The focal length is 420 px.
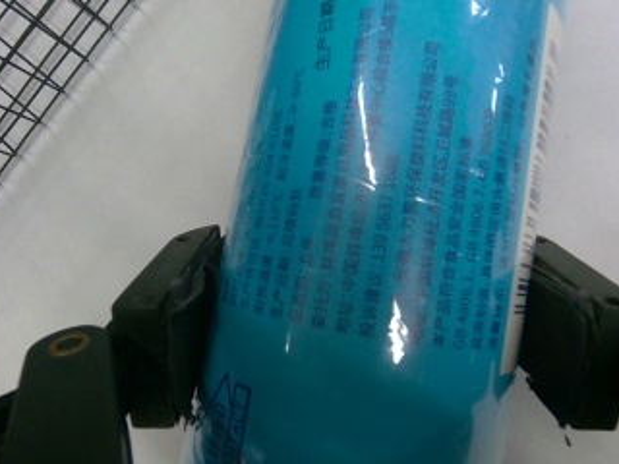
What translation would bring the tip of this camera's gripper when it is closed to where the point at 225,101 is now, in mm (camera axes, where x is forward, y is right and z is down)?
(16, -37, -46)

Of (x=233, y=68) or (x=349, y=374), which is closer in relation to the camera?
(x=349, y=374)

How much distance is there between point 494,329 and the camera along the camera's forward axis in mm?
64

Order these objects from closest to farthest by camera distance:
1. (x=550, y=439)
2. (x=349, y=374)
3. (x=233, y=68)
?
(x=349, y=374) < (x=550, y=439) < (x=233, y=68)

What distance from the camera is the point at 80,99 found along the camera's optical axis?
139 millimetres

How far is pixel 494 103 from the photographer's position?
64 millimetres

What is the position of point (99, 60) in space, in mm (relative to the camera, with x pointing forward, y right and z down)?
(139, -69, -56)

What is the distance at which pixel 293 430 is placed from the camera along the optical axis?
0.06m

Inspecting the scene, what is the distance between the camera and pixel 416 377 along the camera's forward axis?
0.198 ft

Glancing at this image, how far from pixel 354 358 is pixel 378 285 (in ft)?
0.04

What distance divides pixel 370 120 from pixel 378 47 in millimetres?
11

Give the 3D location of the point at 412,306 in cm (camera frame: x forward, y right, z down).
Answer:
(6.1, 1.5, 1.1)

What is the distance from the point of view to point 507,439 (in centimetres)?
10.5

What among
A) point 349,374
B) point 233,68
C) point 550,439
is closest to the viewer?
point 349,374

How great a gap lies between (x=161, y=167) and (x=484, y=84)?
99 millimetres

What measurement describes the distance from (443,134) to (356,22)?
2.2 cm

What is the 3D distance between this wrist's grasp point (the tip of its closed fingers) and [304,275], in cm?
5.0

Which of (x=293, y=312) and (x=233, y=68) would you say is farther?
(x=233, y=68)

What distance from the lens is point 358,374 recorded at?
6.1 centimetres

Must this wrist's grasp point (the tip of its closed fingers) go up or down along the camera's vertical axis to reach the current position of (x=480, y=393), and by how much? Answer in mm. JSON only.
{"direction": "down", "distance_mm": 18}

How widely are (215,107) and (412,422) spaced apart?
0.10 m

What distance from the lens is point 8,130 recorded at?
0.422 feet

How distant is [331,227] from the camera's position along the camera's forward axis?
0.208ft

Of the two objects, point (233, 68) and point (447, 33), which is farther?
point (233, 68)

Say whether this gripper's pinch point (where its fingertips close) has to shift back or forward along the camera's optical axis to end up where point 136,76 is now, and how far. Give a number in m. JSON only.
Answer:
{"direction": "forward", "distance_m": 0.023}

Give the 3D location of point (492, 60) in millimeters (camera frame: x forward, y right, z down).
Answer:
(64, 28, -27)

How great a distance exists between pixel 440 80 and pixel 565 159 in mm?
64
